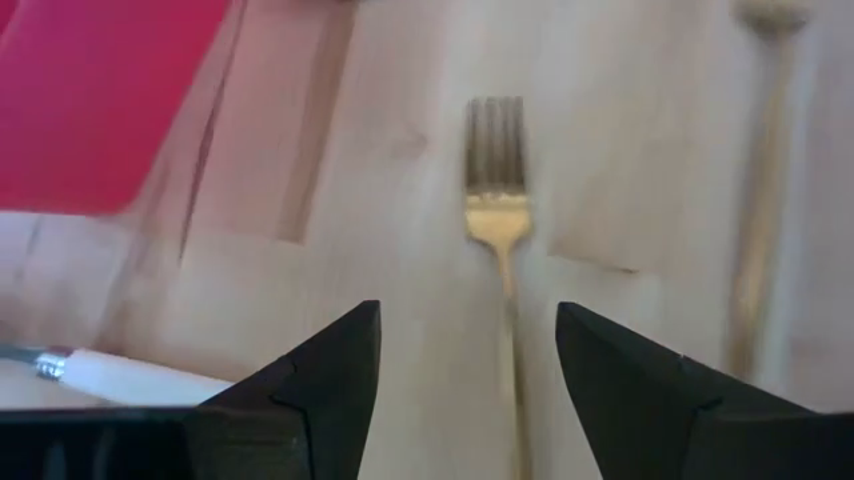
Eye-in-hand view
Prompt: A scanner reads this picture one horizontal line at a time, beginning with the bottom line. Which of the white handle at (128, 382) or the gold fork at (497, 198) does it reach first?
[A] the white handle
[B] the gold fork
Response: [A] the white handle

Prompt: Which direction, left or right, is a sideways-moving arm going if it passes over the white handle at (128, 382) before the gold fork at (497, 198)?
[A] right
[B] left
Response: [A] right

Prompt: If the photo were rotated 90 degrees counterclockwise, would the gold fork at (497, 198) appear below or above the white handle at (128, 382)?
[A] below
[B] above
Response: [B] above

